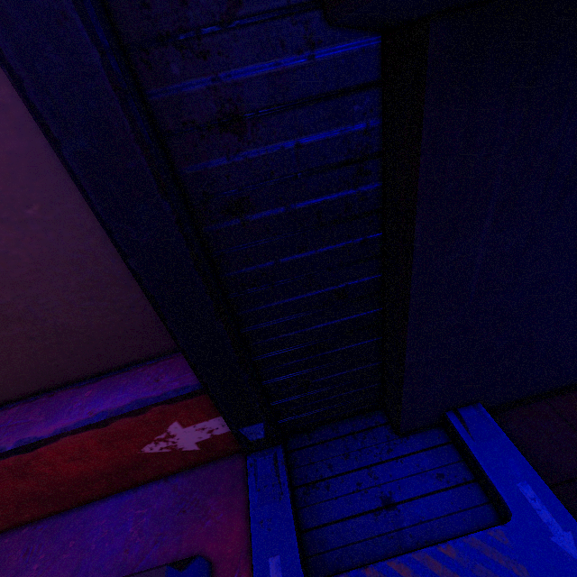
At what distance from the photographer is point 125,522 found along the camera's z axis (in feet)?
9.96

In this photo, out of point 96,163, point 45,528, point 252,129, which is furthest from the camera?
point 45,528

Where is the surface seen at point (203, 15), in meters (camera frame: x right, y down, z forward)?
(-0.37, -1.20, 1.27)

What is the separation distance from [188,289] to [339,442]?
250 cm

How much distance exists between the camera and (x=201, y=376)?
225cm

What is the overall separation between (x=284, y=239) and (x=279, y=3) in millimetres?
1147

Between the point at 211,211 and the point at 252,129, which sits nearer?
the point at 252,129

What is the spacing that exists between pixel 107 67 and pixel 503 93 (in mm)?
1715

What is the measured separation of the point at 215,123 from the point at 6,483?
3.78 metres

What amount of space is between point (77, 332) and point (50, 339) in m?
0.24

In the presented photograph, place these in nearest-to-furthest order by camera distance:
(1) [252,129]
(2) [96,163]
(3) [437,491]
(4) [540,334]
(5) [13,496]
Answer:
1. (2) [96,163]
2. (1) [252,129]
3. (4) [540,334]
4. (3) [437,491]
5. (5) [13,496]

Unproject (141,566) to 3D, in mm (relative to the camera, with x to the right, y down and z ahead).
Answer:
(-1390, 2623, 2721)

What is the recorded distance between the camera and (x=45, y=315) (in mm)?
2512

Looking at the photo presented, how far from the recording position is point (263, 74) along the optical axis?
1.42 meters

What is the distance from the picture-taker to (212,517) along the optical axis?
292 cm

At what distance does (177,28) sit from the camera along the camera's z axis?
127 cm

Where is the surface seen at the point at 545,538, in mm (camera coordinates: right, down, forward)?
(1913, 1860, 2145)

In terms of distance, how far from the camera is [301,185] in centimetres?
176

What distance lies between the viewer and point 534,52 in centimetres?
125

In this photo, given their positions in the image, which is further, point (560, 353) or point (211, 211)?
point (560, 353)

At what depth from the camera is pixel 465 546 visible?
219 centimetres

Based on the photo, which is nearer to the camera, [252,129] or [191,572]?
[252,129]

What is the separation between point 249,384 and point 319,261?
1.18 metres
